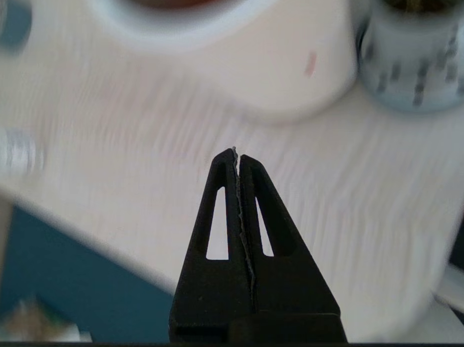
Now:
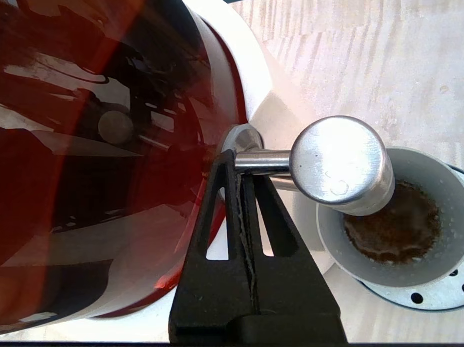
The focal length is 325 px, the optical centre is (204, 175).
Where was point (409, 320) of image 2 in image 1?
[403, 129]
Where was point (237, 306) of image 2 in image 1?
on the gripper
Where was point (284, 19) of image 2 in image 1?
out of view
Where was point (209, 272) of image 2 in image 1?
on the gripper
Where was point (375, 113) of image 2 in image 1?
out of view
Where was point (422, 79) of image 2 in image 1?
out of view
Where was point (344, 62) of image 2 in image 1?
out of view
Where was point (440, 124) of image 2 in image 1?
out of view
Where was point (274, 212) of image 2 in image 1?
on the gripper
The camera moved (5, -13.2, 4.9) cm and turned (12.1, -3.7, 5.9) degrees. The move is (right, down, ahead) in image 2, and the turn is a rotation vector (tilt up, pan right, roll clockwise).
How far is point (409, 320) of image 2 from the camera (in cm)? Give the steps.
Match in image 1: (403, 129)
Lens distortion: small
Corrected for the turn = (403, 129) rotated by (-12.1, 3.7, -5.9) degrees = (427, 176)
Shift in y = 176 - 320 = -144 px
Pixels from centre = 176 - 175 = 1 px
Depth = (focal length · move down - pixels from centre · move ahead) / shift = (325 · (-13.2) - 1 · 4.9) / (-144) = (-4290 - 4.9) / (-144) = -4294.9 / (-144) = 29.8 cm
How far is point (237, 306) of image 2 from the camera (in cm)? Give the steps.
Match in image 1: it moves with the camera, so can't triangulate
Estimated depth ≈ 7.3 cm
